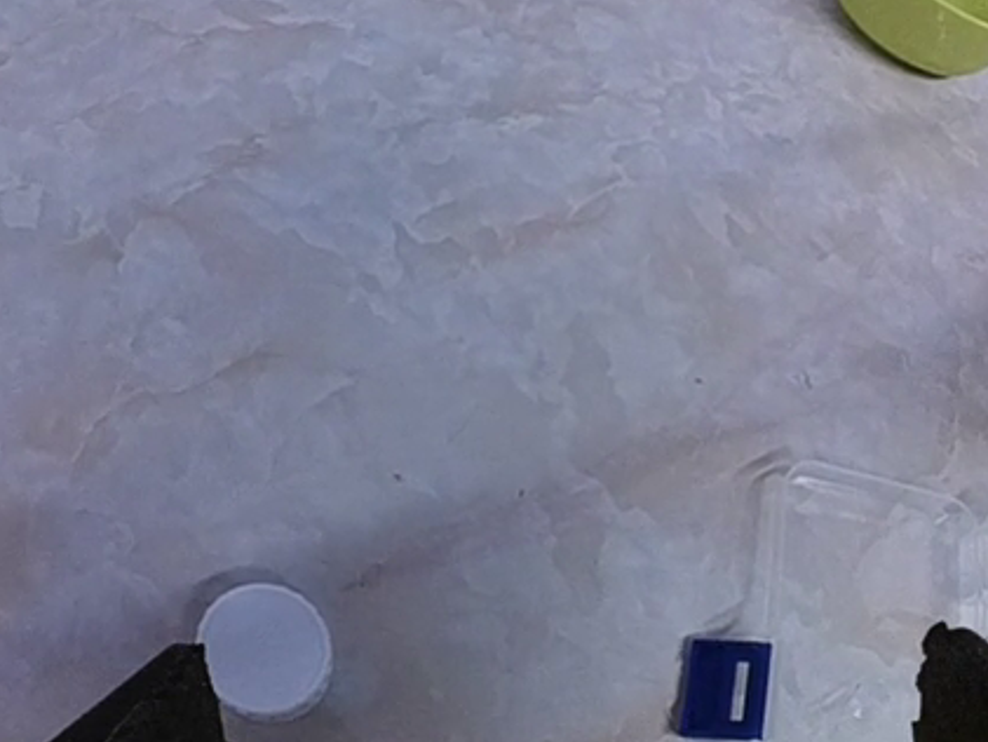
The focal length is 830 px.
how far the round white cap @ column 264, row 649 from gripper fingers
In cm, please.
=> 9.0
